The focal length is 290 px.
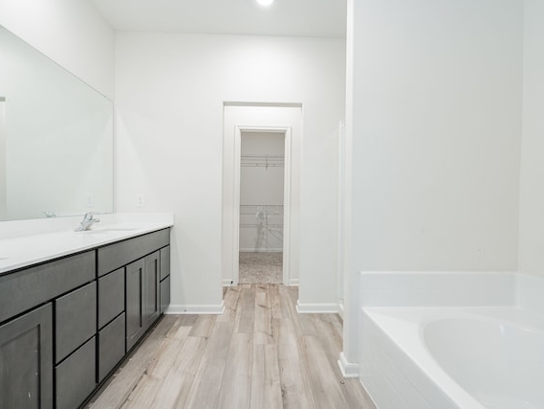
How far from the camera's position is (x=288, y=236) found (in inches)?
142

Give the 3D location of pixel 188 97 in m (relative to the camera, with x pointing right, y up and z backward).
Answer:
(-0.79, 1.02, -2.76)

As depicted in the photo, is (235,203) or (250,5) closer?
(250,5)

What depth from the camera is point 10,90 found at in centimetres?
163

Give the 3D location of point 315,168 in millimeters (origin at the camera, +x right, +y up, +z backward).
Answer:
(430, 355, -2848)

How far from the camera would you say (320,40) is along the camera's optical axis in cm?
284

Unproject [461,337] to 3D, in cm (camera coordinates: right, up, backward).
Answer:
(98, -69, -152)

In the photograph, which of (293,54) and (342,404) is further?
(293,54)

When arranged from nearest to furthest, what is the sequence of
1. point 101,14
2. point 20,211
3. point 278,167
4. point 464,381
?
1. point 464,381
2. point 20,211
3. point 101,14
4. point 278,167

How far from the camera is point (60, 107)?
6.72 feet

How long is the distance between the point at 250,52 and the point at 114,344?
2625 mm

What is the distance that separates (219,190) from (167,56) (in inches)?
53.1

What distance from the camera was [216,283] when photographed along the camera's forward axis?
2.80 metres

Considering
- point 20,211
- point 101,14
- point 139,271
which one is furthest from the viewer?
point 101,14

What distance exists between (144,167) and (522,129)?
289cm

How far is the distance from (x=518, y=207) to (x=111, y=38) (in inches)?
137

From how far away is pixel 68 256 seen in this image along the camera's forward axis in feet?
4.26

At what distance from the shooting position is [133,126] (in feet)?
8.99

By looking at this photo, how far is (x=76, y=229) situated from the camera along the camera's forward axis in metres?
2.08

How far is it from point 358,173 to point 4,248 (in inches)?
73.3

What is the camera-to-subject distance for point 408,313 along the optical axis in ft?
5.37

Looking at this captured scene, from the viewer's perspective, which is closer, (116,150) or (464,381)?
(464,381)

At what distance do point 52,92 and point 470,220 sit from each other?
2834 mm
